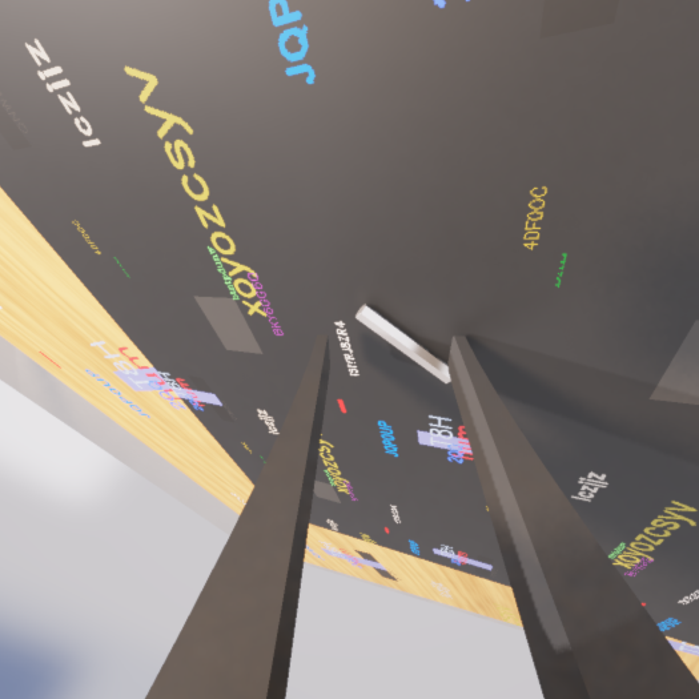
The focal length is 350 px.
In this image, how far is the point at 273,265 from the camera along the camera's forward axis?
0.148 m

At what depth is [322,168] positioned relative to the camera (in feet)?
0.363

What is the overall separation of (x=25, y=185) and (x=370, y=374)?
7.40 inches

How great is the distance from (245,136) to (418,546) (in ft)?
1.215

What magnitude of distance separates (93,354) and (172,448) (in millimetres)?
158

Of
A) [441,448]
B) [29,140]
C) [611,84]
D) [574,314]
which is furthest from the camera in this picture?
[441,448]

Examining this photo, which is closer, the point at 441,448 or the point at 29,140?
the point at 29,140

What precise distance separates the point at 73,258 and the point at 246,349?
0.108m

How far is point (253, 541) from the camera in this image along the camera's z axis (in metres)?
0.074

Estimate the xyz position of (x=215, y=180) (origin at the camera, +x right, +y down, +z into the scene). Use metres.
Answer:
(-0.050, -0.062, 0.127)

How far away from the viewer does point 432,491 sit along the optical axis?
25.1 centimetres

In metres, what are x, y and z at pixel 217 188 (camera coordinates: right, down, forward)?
(-0.049, -0.060, 0.129)

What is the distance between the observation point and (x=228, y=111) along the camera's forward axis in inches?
4.24

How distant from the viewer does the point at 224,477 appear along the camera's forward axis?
415 mm

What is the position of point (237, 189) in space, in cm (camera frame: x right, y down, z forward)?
(-4.1, -5.9, 12.7)

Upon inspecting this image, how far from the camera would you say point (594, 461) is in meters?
0.168

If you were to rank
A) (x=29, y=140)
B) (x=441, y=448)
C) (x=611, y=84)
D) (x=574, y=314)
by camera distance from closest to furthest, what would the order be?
(x=611, y=84) → (x=574, y=314) → (x=29, y=140) → (x=441, y=448)

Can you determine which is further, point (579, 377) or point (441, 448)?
point (441, 448)

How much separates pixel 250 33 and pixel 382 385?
0.472 feet

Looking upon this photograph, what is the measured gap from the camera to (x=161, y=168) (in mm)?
131

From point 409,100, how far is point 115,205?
0.445ft

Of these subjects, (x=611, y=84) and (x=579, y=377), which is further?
(x=579, y=377)

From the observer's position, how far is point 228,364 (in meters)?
0.219
